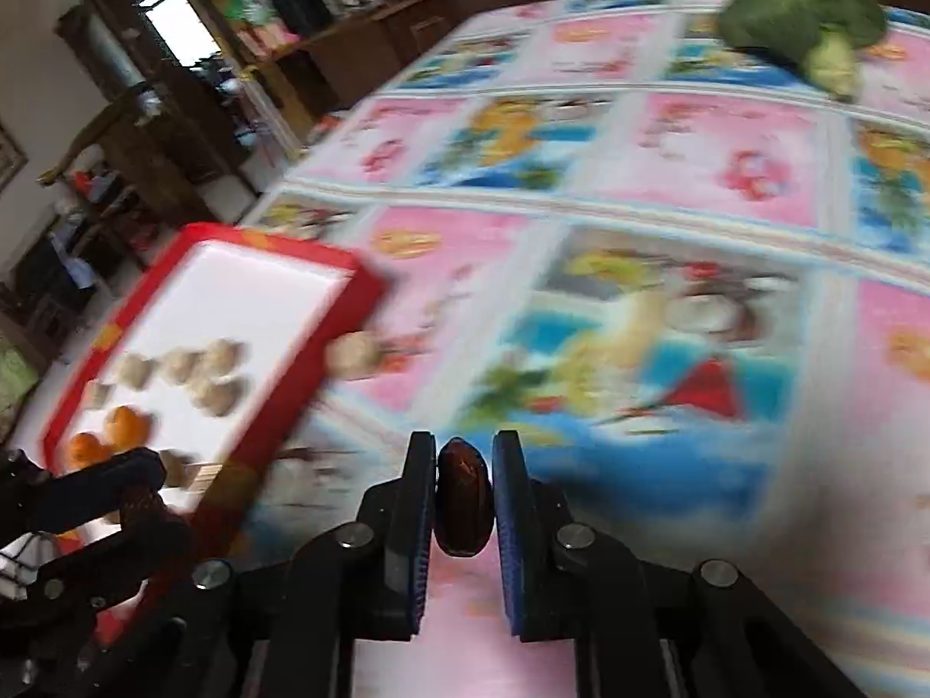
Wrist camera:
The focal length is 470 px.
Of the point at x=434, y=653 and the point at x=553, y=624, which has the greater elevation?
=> The point at x=553, y=624.
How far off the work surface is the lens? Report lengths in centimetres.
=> Approximately 15.7 centimetres.
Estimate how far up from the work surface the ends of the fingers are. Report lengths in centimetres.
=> Approximately 4.3 centimetres.
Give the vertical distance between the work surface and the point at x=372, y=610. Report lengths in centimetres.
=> Approximately 8.8 centimetres.
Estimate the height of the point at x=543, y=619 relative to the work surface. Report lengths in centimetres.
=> Approximately 7.7 centimetres.
